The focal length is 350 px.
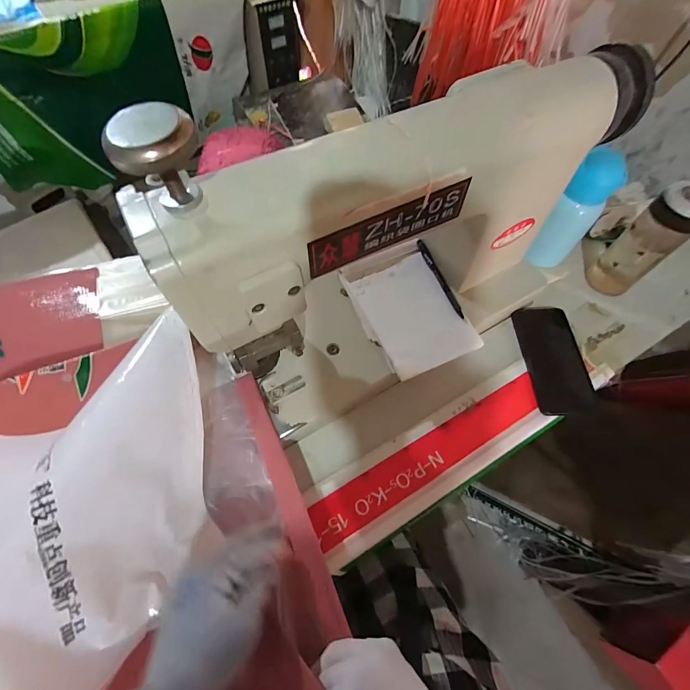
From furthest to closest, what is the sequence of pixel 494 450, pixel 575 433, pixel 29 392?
1. pixel 575 433
2. pixel 494 450
3. pixel 29 392

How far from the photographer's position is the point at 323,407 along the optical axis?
44.1cm

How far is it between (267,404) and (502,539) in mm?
927

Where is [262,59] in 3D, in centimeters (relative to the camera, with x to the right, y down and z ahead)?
(-29.7, -103.1, 127.5)

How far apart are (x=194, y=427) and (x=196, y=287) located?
0.186m

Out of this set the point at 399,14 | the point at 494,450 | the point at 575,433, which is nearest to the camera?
the point at 494,450

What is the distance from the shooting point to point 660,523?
69.2cm

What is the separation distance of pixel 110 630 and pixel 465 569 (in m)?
0.951

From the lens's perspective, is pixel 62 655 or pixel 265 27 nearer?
pixel 62 655

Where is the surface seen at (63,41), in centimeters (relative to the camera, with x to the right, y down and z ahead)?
(-79.4, -85.5, 99.5)

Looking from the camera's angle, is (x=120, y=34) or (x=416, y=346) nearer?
(x=416, y=346)

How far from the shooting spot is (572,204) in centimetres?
50.8

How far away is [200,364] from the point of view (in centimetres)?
43.8

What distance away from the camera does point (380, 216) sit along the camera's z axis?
0.295 meters

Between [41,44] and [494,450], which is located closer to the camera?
[494,450]

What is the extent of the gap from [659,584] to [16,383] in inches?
36.25

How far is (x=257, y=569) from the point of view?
29.9 cm

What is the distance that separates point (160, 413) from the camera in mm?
349

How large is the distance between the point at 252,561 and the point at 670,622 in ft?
2.353

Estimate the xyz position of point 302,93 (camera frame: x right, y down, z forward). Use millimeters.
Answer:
(-160, -943, 1322)

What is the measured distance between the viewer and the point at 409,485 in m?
0.440

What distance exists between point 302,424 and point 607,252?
530 mm

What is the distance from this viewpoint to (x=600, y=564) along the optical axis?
712 mm
